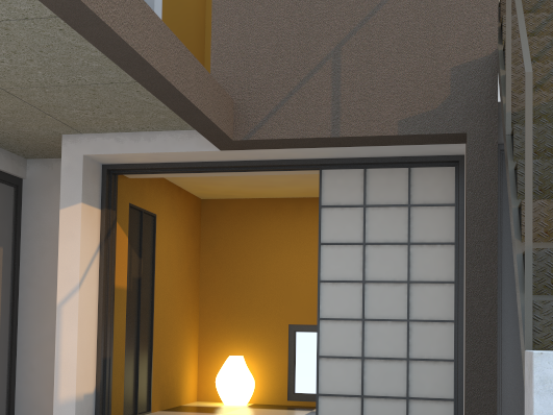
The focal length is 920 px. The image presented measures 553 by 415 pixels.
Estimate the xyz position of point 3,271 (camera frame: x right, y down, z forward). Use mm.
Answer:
(-2106, 490, 6957)

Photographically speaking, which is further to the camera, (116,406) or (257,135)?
(116,406)

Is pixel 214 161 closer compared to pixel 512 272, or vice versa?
pixel 512 272

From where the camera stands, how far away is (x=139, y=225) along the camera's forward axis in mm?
7547

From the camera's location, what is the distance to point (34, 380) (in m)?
7.03

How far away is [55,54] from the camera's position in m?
4.55

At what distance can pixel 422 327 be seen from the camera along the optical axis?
6.22 meters

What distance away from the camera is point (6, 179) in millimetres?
7006

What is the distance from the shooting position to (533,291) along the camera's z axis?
12.2 feet

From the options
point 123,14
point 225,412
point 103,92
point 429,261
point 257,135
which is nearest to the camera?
point 123,14

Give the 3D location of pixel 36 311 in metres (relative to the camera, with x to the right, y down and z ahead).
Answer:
(-1.89, 0.81, 7.11)

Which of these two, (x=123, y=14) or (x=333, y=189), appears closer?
(x=123, y=14)

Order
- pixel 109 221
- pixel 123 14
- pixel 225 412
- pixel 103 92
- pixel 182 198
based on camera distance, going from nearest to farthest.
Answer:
pixel 123 14
pixel 103 92
pixel 109 221
pixel 225 412
pixel 182 198

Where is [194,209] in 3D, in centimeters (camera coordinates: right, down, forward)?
(-82, 2, 916)

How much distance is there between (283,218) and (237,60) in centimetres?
353

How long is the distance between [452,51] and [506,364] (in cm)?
193

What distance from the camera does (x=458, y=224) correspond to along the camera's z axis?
6177mm

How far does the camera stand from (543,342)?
3459 mm

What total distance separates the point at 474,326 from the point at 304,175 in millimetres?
2913

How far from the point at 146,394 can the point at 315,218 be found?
8.53ft

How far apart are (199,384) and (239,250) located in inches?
55.5

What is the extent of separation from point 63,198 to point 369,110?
7.20ft

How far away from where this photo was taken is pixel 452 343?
243 inches
